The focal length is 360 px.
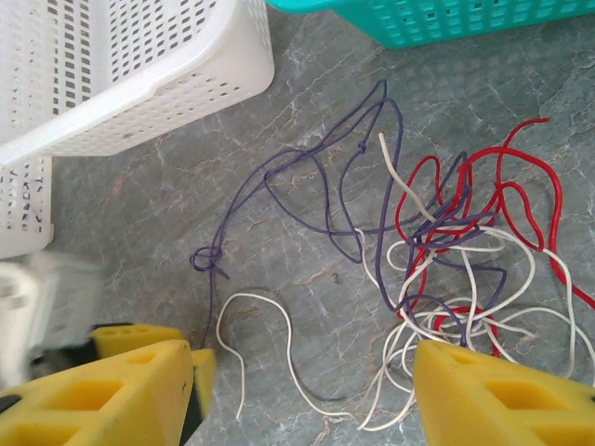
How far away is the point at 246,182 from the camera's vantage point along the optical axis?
282 mm

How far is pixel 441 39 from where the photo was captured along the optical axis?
0.22 m

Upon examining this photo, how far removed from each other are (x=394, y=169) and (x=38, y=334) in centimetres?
21.1

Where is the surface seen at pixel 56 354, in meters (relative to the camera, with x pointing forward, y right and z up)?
(0.198, -0.135, -0.074)

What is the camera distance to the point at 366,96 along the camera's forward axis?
24.6 centimetres

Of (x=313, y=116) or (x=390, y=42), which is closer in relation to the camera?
(x=390, y=42)

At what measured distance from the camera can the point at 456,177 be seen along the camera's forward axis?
0.22 metres

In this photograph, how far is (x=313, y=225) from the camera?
9.95 inches

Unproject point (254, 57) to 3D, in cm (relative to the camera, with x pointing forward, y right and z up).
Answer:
(23.1, -3.0, 10.4)

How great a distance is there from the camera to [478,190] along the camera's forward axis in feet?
0.69

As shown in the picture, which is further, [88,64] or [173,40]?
[88,64]

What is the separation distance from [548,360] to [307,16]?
27.4cm

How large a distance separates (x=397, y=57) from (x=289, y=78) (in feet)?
0.27

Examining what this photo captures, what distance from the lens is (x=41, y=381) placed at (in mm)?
69

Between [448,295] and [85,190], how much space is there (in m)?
0.35

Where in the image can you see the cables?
[437, 251]

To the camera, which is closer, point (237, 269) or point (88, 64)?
point (237, 269)

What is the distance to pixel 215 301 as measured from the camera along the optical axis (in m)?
0.28
